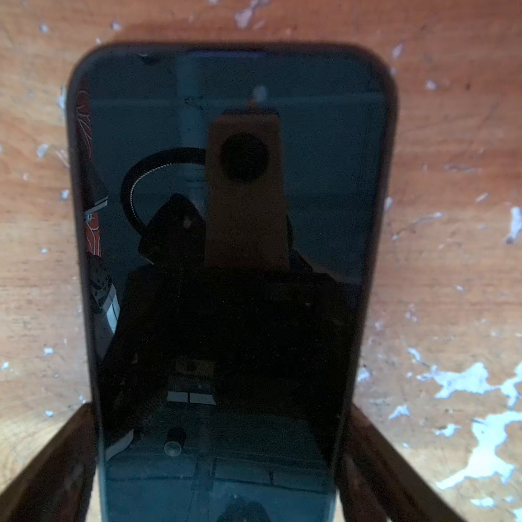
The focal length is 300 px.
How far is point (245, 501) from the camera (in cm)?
9.3
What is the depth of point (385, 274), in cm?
8.6
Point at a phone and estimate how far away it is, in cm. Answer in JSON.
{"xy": [198, 455], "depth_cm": 9.1}
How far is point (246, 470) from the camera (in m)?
0.091
